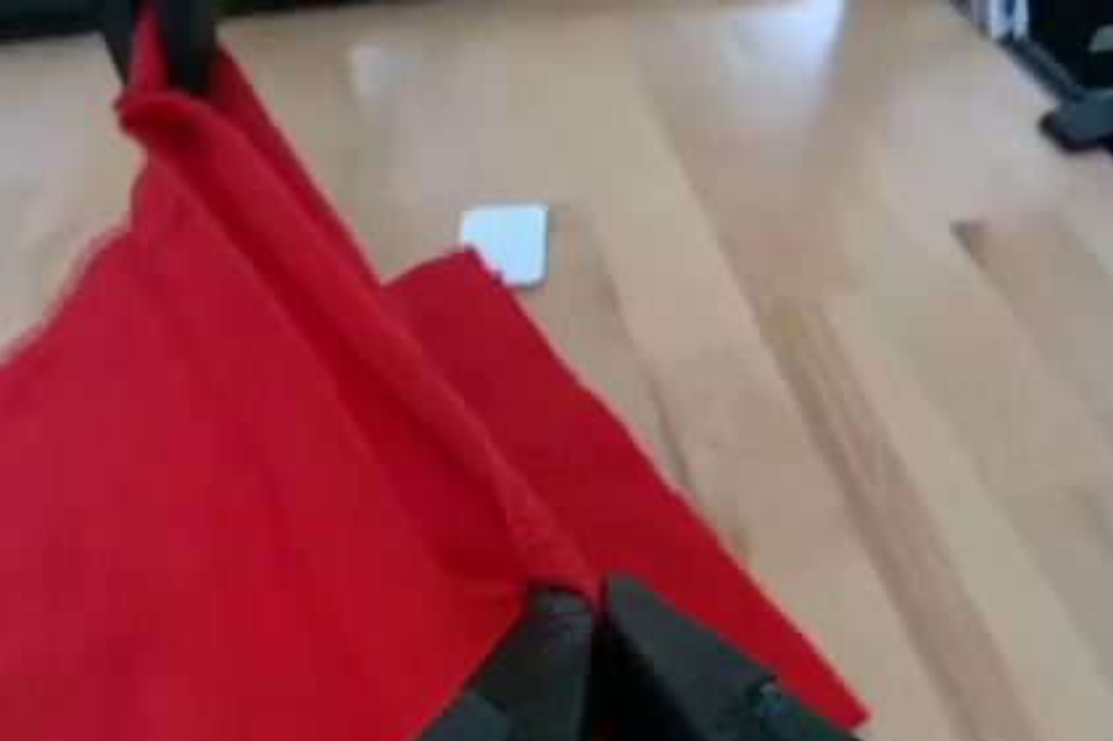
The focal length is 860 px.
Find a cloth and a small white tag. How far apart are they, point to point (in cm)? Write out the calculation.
Cloth: at (222, 523), depth ≈ 24.3 cm
Small white tag: at (502, 228), depth ≈ 35.2 cm
Gap in the image plane ≈ 14.1 cm
Depth gap = 35.2 - 24.3 = 10.9 cm
Distance = √(gap in the image plane² + depth gap²) = √(14.1² + 10.9²) = 17.8 cm
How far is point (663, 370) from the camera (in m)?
0.301
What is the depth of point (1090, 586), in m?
0.245
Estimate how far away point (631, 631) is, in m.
0.088
